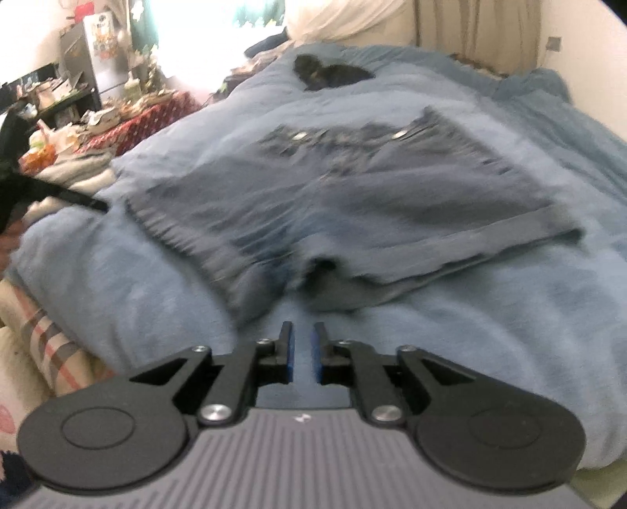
- Is the distance from the camera to point 378,398 greater than the distance to point 124,53?
A. Yes
B. No
- B.
- Is the distance from the camera to point 245,356 greater than the distance to point 397,121?
A. Yes
B. No
- B.
- Is the distance from the camera to point 151,62 greater than the distance to point 273,374?
A. No
B. Yes
- B.
- What's the camera depth reading for point 407,26?
A. 54.1cm
B. 558.9cm
C. 117.9cm
D. 256.6cm
- C.
